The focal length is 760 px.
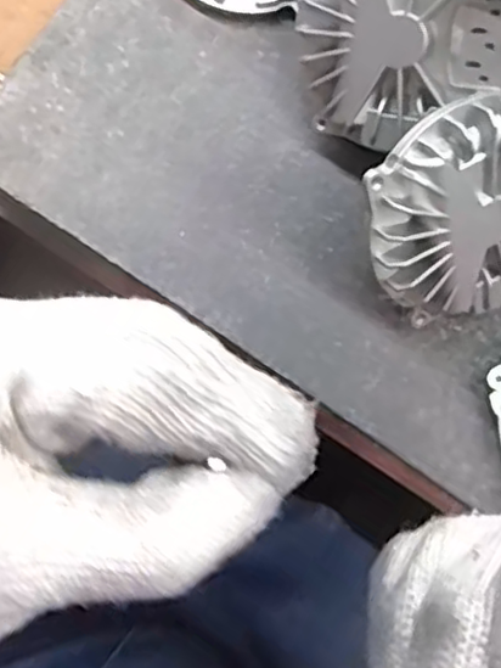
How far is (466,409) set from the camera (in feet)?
1.300

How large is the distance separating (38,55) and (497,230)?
26.2 centimetres

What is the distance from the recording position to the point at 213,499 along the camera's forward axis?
0.647 ft

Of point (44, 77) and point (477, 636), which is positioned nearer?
point (477, 636)

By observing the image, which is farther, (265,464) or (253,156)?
(253,156)

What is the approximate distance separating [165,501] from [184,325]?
0.175 ft

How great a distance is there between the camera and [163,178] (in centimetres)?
40.0

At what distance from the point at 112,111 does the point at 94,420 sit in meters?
0.257

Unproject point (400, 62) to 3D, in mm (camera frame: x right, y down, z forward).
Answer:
(70, -126, 345)

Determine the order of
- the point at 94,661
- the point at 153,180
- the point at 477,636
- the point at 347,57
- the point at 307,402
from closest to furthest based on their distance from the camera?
the point at 477,636
the point at 307,402
the point at 347,57
the point at 153,180
the point at 94,661

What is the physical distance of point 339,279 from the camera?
0.404 meters

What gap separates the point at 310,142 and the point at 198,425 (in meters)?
0.248

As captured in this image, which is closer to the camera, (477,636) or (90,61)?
(477,636)

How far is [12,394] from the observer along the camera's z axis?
196 millimetres

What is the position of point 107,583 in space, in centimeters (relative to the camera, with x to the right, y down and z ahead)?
(-3.6, 6.1, 19.7)

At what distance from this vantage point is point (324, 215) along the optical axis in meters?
0.404

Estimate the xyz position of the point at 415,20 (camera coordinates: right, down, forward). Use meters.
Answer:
(0.075, -0.143, 0.337)

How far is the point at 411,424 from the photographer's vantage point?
0.393 meters

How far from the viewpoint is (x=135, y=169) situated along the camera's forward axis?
40.3 centimetres

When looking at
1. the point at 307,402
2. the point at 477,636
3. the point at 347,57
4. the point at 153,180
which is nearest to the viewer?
the point at 477,636

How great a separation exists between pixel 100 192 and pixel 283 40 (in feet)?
0.439

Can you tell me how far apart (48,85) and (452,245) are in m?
0.233

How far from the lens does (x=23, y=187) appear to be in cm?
40.5
